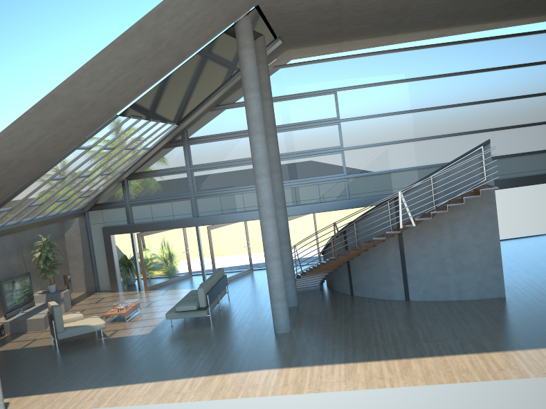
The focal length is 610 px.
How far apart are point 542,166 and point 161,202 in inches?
484

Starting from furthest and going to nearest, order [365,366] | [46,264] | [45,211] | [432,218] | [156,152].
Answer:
[156,152] → [46,264] → [45,211] → [432,218] → [365,366]

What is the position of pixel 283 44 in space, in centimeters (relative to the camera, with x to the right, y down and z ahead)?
(30, -470, 1804)

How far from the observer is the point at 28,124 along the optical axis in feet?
34.9

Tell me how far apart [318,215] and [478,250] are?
24606 mm

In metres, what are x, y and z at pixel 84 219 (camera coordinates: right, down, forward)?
(-6.63, 0.52, 21.33)

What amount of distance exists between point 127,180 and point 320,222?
1576cm

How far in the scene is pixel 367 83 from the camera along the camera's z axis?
19262 mm

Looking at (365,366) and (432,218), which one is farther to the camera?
(432,218)

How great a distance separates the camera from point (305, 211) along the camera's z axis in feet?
63.4

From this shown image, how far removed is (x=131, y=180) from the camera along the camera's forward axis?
2060cm

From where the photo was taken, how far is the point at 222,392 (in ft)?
34.2

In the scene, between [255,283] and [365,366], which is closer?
[365,366]

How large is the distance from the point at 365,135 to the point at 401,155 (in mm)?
1305

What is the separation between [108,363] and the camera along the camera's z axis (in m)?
12.9

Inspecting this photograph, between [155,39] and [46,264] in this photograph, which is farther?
[46,264]

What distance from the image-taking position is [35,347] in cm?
1489

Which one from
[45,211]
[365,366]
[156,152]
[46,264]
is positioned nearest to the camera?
[365,366]

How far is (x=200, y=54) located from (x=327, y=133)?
695 centimetres

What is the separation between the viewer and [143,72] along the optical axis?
1213cm

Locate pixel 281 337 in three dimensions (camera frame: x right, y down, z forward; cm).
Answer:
(19, 286, 1320)

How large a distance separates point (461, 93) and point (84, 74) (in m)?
12.9

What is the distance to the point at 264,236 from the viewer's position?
13.4m
